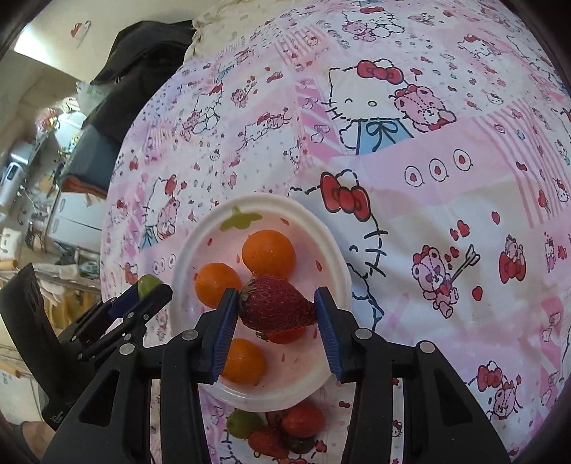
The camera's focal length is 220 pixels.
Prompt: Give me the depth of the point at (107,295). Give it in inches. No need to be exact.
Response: Around 14 in.

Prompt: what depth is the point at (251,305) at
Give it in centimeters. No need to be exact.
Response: The point at (251,305) sits about 12 cm away.

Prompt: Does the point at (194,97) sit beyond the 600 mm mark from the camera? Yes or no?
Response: No.

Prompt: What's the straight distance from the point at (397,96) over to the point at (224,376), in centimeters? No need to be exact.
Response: Straight line: 30 cm.

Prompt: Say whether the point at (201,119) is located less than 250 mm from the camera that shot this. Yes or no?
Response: No.

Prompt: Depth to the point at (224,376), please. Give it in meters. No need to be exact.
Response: The depth is 0.16 m.

